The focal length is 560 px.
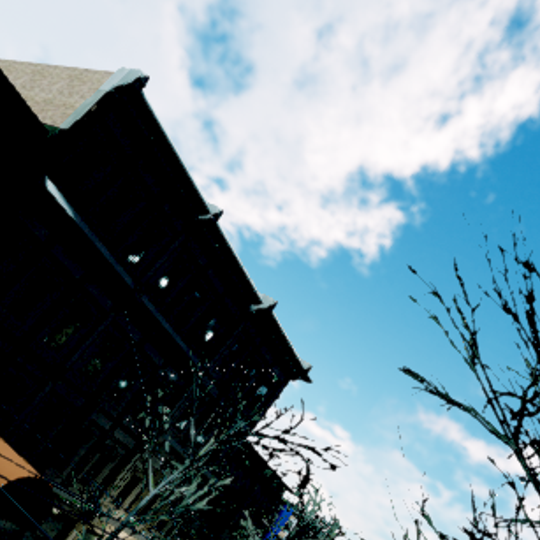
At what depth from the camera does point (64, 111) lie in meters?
17.6

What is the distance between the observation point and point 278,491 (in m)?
30.0

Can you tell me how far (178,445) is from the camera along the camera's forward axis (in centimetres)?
2219

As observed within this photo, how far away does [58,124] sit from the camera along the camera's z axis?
1719cm

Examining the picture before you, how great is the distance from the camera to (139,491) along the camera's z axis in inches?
850

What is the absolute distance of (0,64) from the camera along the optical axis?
73.3ft

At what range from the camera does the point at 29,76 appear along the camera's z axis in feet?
67.2
